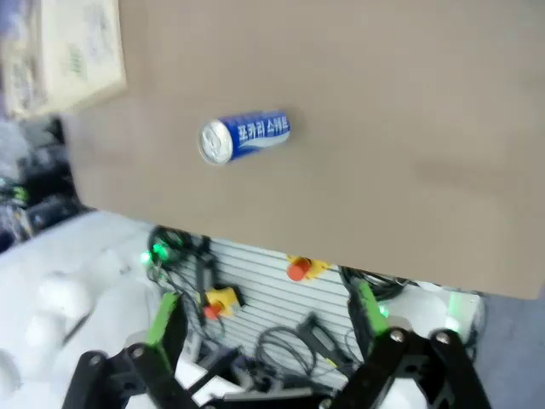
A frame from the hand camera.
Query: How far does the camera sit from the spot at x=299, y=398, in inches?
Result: Maybe 2.9 inches.
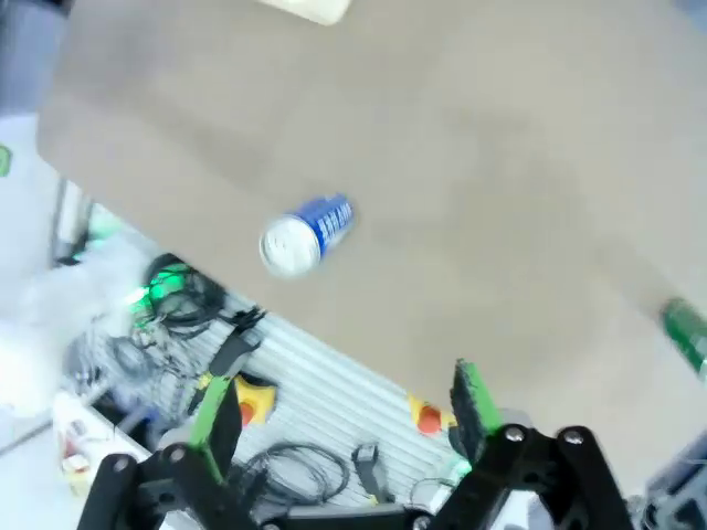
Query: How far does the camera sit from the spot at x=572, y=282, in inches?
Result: Maybe 15.9 inches.
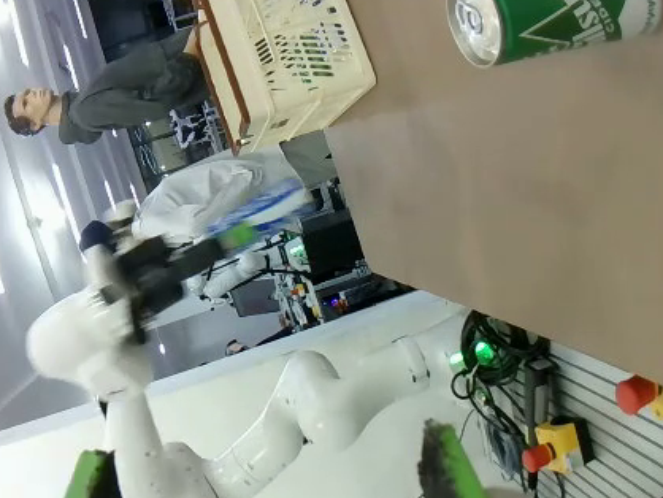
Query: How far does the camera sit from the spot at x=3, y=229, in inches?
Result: Maybe 132.9 inches.
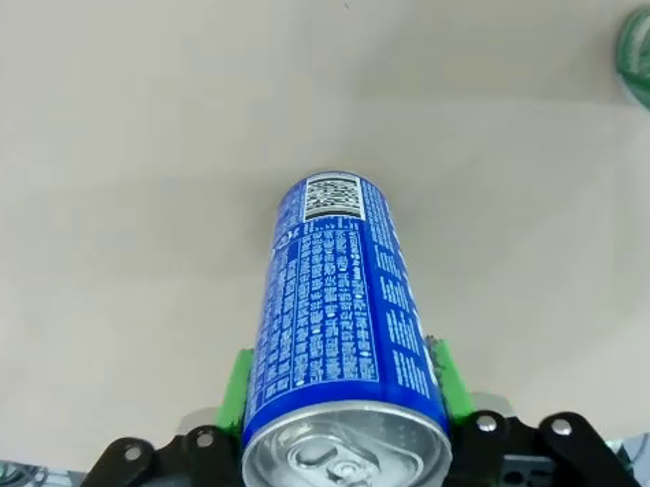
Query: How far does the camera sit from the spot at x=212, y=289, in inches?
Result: Maybe 9.6 inches.
